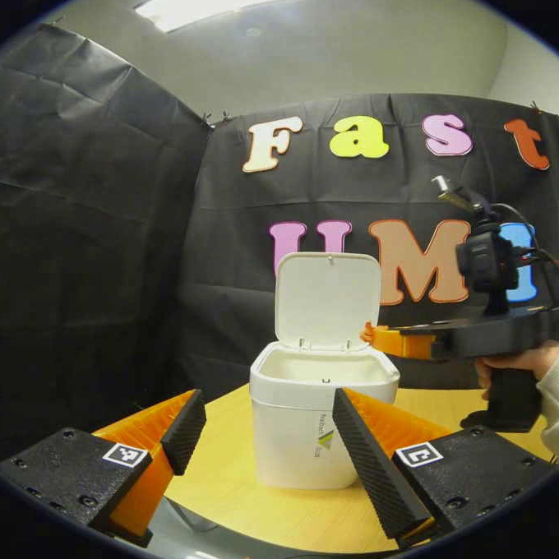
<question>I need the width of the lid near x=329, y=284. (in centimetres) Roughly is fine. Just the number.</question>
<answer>18</answer>
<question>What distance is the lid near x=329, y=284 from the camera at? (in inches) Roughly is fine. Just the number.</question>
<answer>17</answer>
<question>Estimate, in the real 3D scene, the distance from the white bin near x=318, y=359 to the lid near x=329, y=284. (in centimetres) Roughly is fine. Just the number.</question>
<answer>15</answer>
